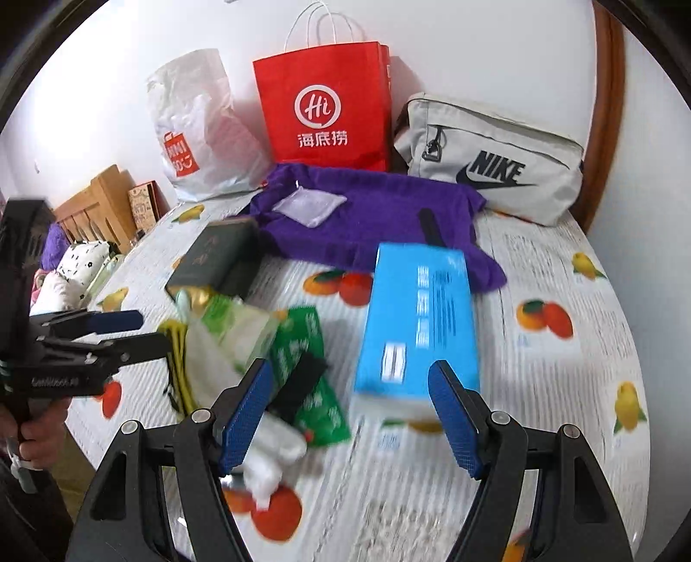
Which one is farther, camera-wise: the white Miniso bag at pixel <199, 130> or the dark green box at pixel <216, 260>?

The white Miniso bag

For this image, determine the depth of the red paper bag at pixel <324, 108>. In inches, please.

Around 15.1 in

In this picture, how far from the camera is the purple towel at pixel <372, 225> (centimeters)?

Around 37.1 cm

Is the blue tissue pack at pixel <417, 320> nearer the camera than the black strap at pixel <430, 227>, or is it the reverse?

The blue tissue pack

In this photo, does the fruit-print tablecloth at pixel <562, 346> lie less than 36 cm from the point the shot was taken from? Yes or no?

Yes

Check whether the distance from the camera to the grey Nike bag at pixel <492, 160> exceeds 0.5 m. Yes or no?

No

